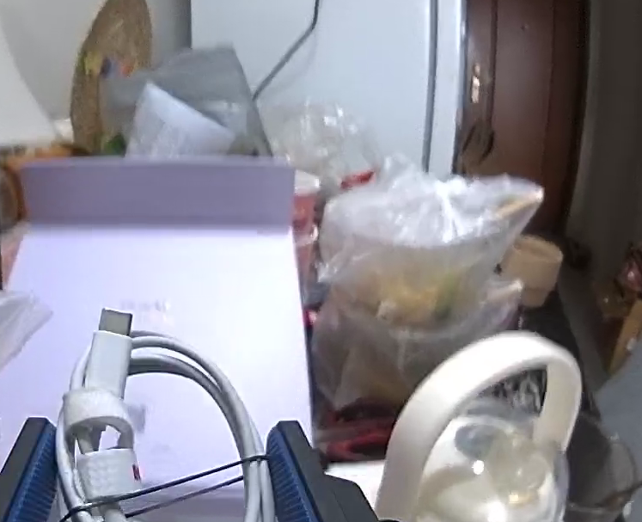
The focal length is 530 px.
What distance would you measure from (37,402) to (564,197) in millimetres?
3902

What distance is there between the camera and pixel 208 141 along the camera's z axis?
50.6 cm

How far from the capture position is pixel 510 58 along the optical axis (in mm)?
3370

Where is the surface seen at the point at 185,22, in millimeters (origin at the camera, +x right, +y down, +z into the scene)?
(-268, -527, 1056)

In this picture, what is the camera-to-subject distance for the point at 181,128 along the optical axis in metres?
0.501

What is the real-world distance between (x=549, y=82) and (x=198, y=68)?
3.492 metres

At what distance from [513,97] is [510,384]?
3413 millimetres

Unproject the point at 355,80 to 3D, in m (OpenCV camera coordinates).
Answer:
(0.075, -0.319, 0.915)

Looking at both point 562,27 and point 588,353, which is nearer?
point 588,353

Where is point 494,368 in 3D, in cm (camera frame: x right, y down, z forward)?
(6.2, 3.5, 17.6)

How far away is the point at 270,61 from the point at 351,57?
15.1 cm

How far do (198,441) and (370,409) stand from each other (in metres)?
0.198

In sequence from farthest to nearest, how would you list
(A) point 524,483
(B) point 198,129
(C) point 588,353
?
1. (C) point 588,353
2. (B) point 198,129
3. (A) point 524,483

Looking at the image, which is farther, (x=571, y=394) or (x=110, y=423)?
(x=571, y=394)

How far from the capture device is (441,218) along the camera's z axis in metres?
0.399

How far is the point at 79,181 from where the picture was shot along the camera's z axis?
38.7 centimetres

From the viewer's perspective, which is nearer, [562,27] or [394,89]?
[394,89]

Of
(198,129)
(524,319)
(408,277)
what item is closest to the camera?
(408,277)

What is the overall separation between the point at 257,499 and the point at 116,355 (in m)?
0.048

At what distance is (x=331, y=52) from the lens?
35.54 inches

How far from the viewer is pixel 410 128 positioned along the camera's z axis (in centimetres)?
93.5

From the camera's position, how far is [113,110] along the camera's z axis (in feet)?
1.934

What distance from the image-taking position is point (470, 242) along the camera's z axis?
396mm
